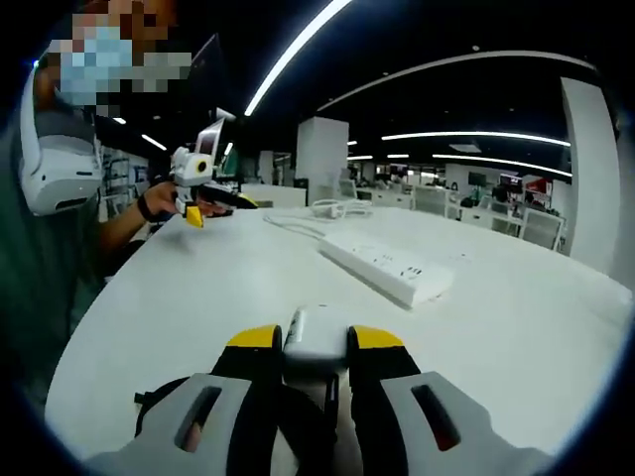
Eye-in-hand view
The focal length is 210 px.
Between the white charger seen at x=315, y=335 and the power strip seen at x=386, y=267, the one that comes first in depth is the white charger.
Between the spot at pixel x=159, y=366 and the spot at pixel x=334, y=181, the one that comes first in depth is the spot at pixel x=159, y=366.
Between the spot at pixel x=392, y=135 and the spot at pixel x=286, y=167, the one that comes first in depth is the spot at pixel x=392, y=135.
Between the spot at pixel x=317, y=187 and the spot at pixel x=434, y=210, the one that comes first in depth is the spot at pixel x=434, y=210.
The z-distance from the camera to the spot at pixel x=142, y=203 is 1 foot.
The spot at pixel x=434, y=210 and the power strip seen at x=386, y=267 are 7 feet apart.
